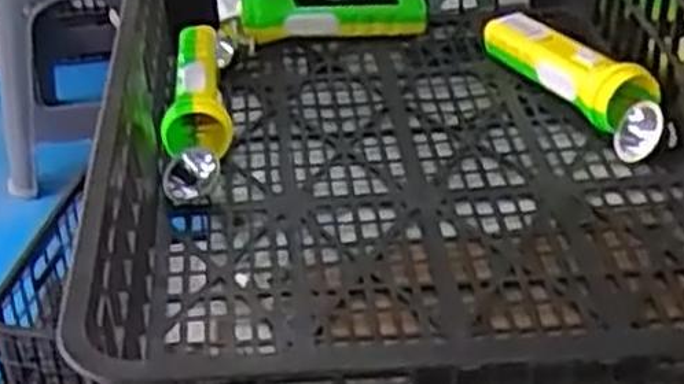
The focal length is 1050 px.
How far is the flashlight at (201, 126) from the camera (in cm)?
74.5
